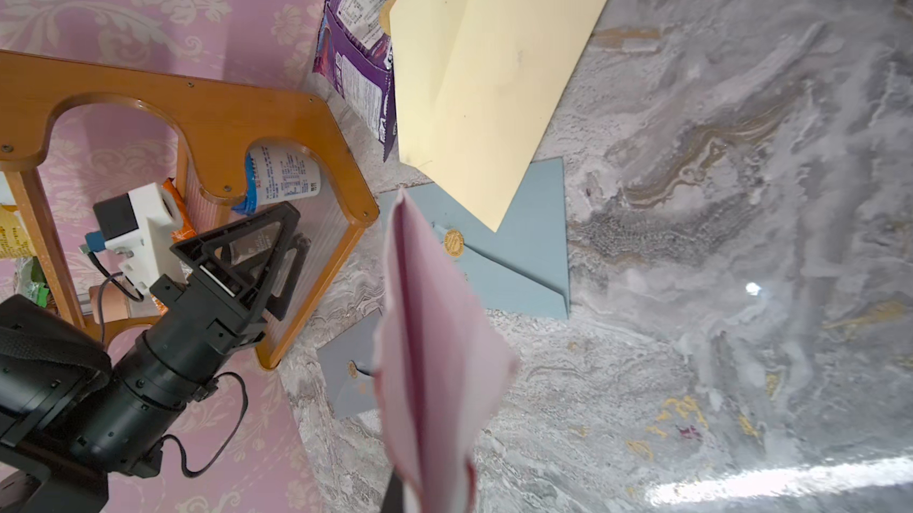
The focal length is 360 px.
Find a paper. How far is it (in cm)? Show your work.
Position in the image: (496, 11)
Opposite edges: (392, 9), (562, 89)
Apparent size = √((562 - 392)² + (89 - 9)²) = 188 px
Real size ≈ 14.7 cm
Depth = focal length · real size / apparent size = 360 · 14.7 / 188 = 28.1 cm
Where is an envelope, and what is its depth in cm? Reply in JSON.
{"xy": [511, 261], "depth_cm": 30.1}
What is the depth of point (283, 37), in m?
0.480
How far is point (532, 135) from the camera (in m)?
0.269
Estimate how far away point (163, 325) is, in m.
0.253
